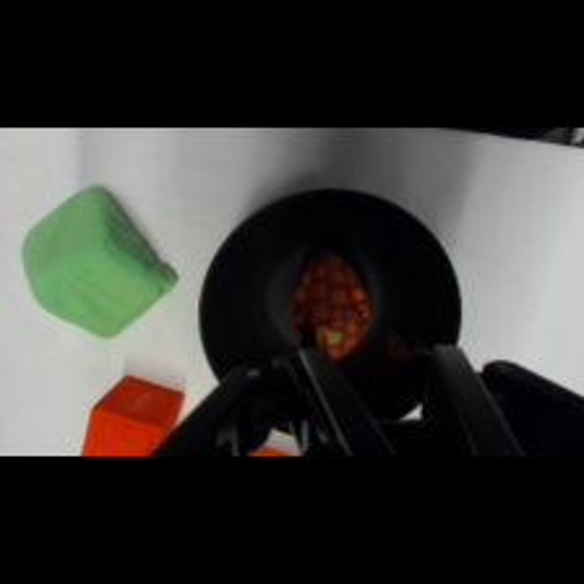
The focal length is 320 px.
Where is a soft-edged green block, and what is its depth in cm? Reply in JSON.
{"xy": [87, 262], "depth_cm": 22.0}
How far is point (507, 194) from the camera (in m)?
0.25
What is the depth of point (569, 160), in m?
0.24
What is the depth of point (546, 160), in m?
0.24
